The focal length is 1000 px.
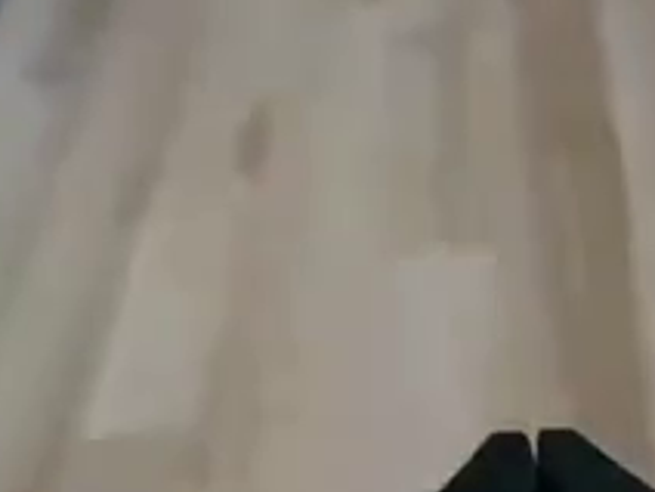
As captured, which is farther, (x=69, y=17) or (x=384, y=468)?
(x=69, y=17)

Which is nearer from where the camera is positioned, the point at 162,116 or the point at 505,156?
the point at 505,156

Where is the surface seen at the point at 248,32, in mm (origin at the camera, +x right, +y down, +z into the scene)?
(-33, -94, 460)

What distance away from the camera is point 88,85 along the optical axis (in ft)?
1.542

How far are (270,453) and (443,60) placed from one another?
183mm

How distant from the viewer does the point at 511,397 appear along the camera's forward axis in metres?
0.277

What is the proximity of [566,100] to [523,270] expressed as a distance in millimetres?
83

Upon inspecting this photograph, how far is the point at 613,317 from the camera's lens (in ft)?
0.932

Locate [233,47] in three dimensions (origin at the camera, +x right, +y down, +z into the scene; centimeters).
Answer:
(-4.0, -8.6, 45.5)

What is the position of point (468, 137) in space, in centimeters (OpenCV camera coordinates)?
(5.1, -3.9, 36.2)

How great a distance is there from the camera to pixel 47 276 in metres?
0.383

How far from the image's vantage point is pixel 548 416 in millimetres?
268

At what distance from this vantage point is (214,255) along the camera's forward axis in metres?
0.361

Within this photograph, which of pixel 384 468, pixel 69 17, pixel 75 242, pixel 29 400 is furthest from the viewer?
pixel 69 17

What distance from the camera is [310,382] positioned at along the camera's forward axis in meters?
0.305

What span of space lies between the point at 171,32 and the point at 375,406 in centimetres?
25.4

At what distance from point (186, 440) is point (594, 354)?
0.124m

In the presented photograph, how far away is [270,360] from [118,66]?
0.211 meters

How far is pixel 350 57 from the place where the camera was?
42.1 cm

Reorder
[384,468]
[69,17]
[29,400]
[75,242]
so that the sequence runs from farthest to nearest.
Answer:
1. [69,17]
2. [75,242]
3. [29,400]
4. [384,468]

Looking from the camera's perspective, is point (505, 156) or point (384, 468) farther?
point (505, 156)

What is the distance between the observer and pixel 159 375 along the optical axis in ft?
1.074

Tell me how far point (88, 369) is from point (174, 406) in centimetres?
4.1
